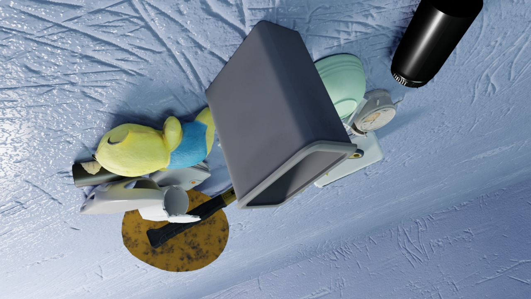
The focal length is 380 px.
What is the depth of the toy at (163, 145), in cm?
69.6
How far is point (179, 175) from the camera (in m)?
0.842
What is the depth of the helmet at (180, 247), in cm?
97.9
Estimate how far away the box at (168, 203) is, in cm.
83.9
